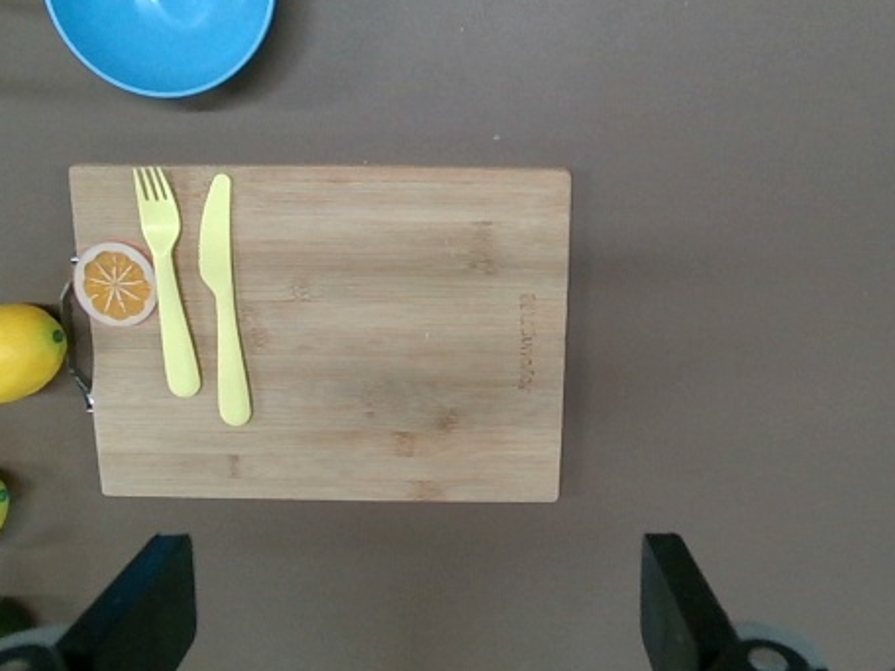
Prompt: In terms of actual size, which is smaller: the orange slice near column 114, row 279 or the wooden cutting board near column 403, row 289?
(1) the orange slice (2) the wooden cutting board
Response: (1) the orange slice

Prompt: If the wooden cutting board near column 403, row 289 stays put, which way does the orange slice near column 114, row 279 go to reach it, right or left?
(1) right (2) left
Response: (1) right

